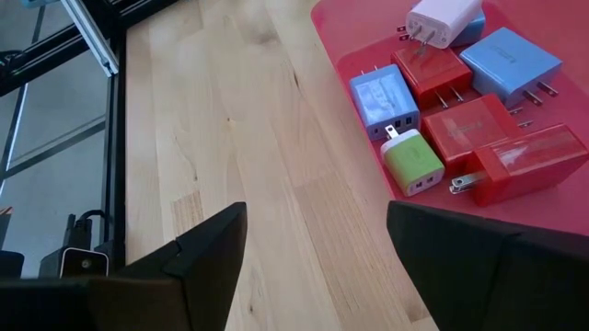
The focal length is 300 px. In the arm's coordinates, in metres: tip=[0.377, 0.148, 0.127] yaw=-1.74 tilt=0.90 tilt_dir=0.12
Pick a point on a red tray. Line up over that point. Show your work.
Red tray: at (356, 23)
Where the gripper would land: (370, 271)
Gap right in the picture ≈ 0.018 m (measured in the arm's xy plane; from this camera angle, the point appears left of the landing spot)
Gap up in the picture ≈ 0.233 m
Picture right, in the arm's axes = (cos(yaw), sin(yaw)) = (cos(-1.74), sin(-1.74)) = (-0.168, -0.986)
Picture up, in the arm's axes = (-sin(yaw), cos(yaw)) = (0.986, -0.168)
Move = gap right * picture right + gap up * picture up = 0.018 * (-0.168, -0.986) + 0.233 * (0.986, -0.168) = (0.227, -0.057) m
Target = tip + move = (0.377, 0.148) + (0.227, -0.057) = (0.604, 0.091) m
Distance to move = sqrt(0.227^2 + (-0.057)^2) = 0.234 m
Lined up already (within 0.02 m)? 0.234 >= 0.02, so no
